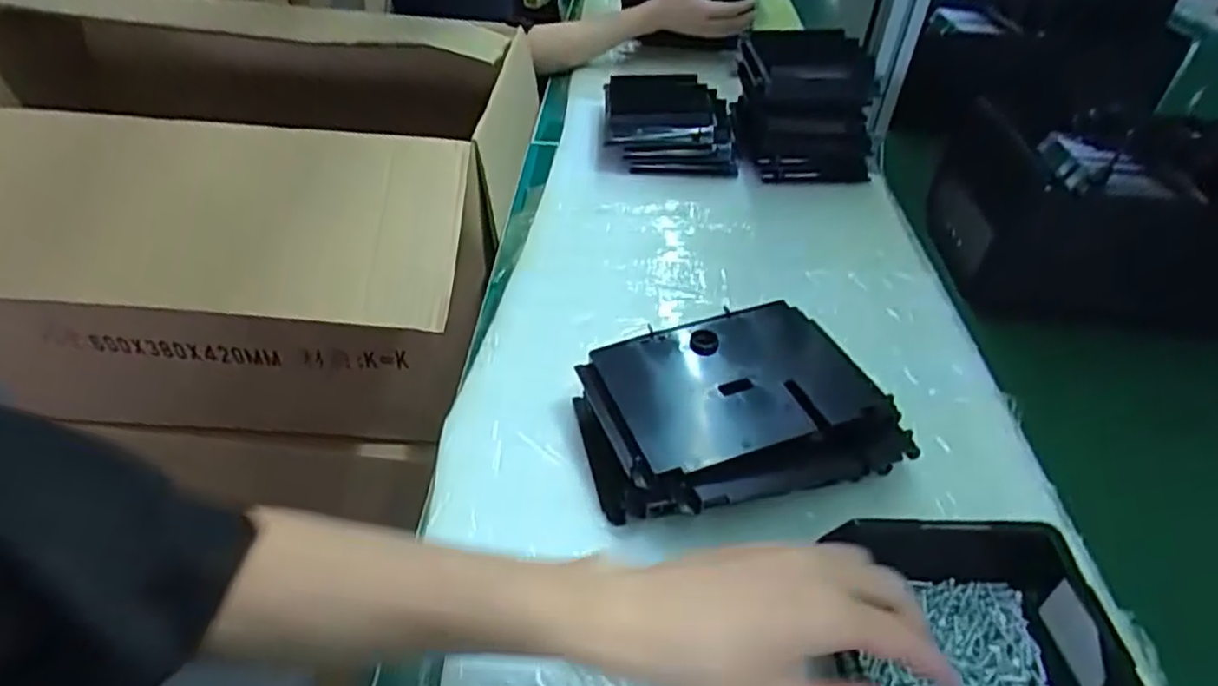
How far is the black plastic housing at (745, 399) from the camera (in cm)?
49.4
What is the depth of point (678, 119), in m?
0.829
